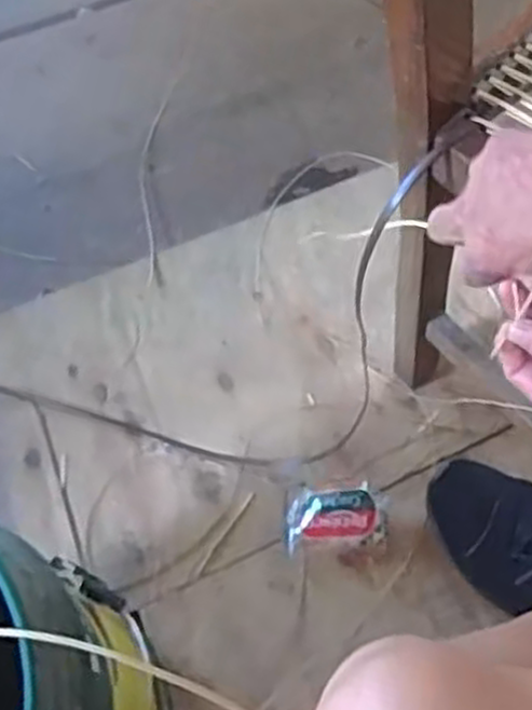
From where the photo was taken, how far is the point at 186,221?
109.0 cm

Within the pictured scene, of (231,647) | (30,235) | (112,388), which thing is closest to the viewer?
(231,647)

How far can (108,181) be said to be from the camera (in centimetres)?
111.7

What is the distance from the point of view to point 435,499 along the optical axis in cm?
83.6

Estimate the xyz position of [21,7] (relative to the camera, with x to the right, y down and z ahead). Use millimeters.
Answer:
(-392, -559, 1308)

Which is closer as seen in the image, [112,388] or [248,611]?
[248,611]

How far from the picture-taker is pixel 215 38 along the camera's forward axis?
1179 millimetres

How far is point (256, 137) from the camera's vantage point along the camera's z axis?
1.13 meters

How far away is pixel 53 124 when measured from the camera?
1183 mm

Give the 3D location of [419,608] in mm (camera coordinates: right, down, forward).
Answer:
(148, 233, 814)

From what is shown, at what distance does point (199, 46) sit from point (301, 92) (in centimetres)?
17.1

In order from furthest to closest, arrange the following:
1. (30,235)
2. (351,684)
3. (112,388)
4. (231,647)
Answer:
1. (30,235)
2. (112,388)
3. (231,647)
4. (351,684)

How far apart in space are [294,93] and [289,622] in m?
0.70

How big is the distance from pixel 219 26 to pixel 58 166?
31.3 centimetres

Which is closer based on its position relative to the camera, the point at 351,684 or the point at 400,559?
the point at 351,684

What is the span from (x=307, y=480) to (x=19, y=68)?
0.79m

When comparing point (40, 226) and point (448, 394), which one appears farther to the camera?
point (40, 226)

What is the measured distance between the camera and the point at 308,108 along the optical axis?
109.5 cm

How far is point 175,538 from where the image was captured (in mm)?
880

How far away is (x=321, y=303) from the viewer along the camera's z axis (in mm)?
972

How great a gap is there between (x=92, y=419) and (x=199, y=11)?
63.5cm

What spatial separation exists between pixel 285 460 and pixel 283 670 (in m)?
0.19

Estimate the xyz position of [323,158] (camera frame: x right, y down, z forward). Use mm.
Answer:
(76, -265, 1078)
